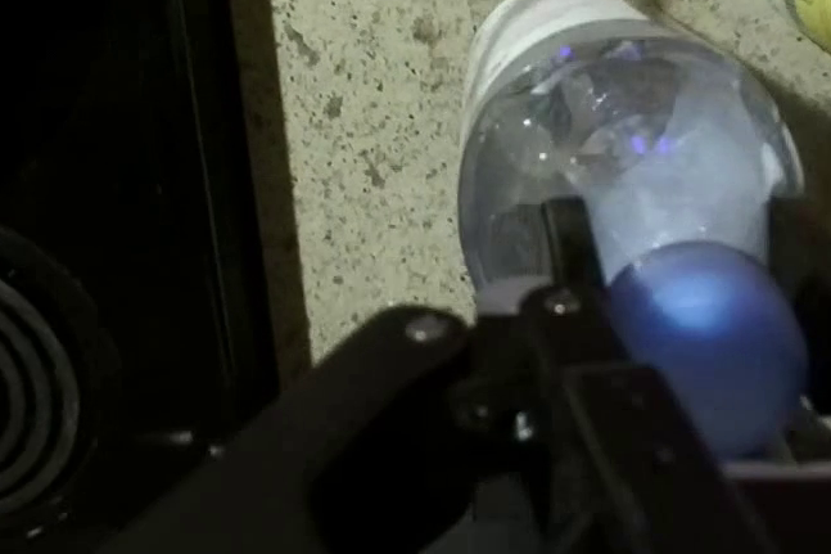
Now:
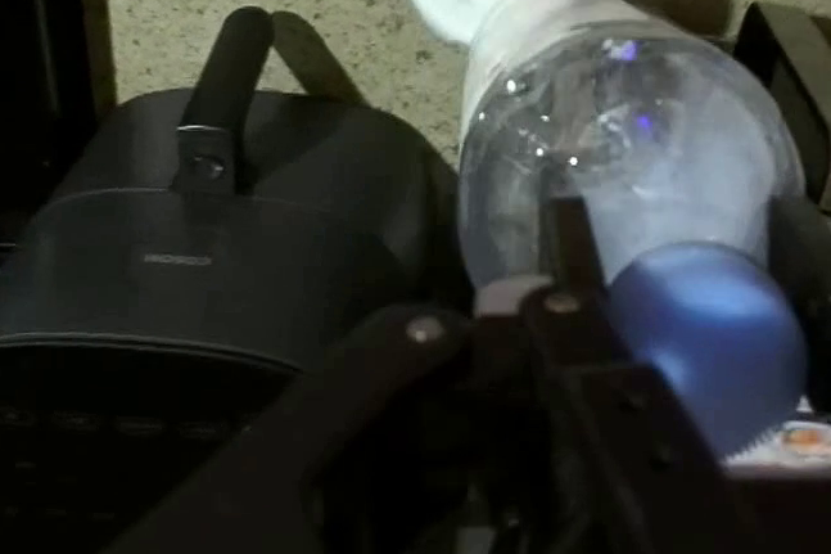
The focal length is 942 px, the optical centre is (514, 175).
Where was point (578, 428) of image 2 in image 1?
on the gripper
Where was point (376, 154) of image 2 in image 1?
hidden
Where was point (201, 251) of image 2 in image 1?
out of view
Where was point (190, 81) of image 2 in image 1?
hidden
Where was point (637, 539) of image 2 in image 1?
on the gripper
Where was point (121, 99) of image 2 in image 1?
[317, 363]
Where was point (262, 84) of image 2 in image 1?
hidden
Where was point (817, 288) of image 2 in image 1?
on the gripper
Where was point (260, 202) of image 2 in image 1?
hidden
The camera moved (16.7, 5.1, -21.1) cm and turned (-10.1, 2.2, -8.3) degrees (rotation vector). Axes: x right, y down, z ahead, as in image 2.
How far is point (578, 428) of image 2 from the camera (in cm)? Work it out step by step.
Same point in image 1: it moves with the camera, so can't triangulate
Estimated depth ≈ 9.4 cm
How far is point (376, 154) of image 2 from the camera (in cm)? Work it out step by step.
Same point in image 1: hidden, so can't triangulate
Estimated depth ≈ 66.4 cm
